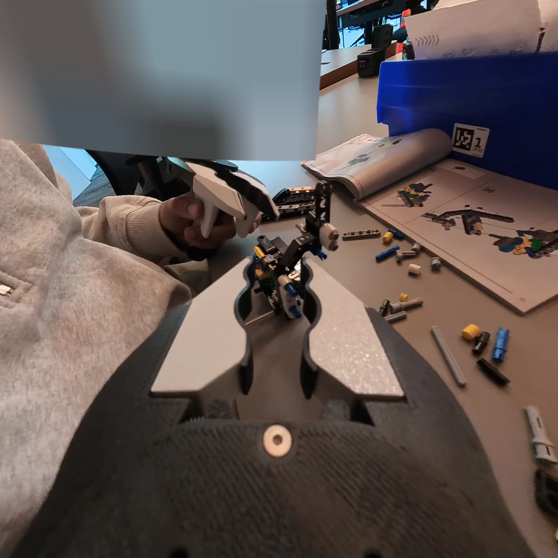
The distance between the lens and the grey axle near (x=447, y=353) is 15 centimetres.
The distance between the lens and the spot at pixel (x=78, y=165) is 390 centimetres.
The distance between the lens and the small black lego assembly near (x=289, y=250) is 15 centimetres.
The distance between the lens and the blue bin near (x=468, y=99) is 23 centimetres.
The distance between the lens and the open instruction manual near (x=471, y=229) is 21 centimetres.
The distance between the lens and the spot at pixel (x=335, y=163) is 36 centimetres.
